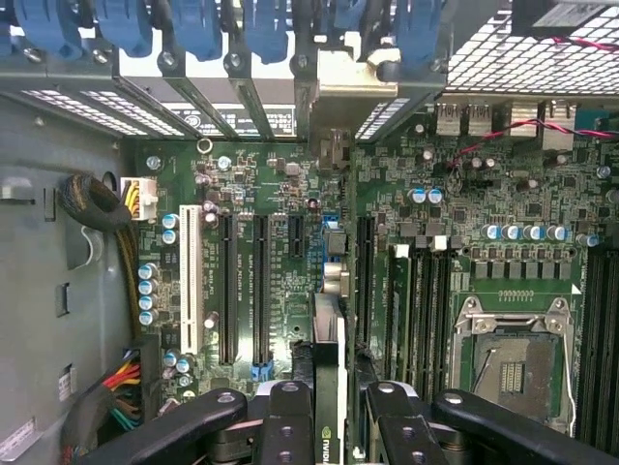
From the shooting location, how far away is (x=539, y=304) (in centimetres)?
23.4

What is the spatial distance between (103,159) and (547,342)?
281mm

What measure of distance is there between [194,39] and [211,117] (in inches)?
2.74

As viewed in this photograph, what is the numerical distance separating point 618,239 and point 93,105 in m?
0.28

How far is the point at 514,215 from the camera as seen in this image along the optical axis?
0.23m

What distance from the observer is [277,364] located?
23.4cm

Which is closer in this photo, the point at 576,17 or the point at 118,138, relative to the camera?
the point at 576,17

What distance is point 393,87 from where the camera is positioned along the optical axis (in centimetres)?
11.9

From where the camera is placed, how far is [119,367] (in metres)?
0.20

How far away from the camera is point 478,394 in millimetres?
236

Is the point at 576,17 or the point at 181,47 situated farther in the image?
the point at 181,47

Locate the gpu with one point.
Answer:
(327, 329)

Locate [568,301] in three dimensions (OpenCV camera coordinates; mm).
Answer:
(162, 40, 235)

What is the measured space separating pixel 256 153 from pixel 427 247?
114 millimetres

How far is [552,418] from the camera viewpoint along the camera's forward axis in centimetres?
23.9

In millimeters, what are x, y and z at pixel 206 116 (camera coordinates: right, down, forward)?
(-46, -54, 170)

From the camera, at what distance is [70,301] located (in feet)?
0.57

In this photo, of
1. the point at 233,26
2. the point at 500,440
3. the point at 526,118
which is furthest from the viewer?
the point at 526,118
